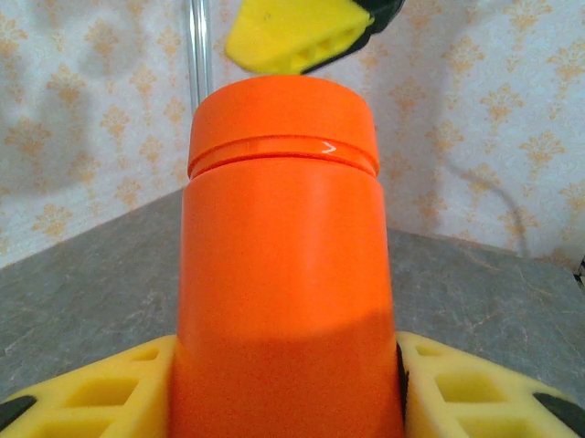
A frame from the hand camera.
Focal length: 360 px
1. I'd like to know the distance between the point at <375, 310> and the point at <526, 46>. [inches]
~23.8 inches
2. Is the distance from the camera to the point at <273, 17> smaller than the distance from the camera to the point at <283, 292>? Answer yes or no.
no
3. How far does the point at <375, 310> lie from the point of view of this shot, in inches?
~2.9 inches
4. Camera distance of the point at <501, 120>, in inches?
~21.8 inches
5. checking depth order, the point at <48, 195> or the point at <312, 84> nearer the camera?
the point at <312, 84>
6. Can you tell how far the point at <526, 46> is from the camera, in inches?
~20.0 inches
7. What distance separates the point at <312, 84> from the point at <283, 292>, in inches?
~1.8 inches
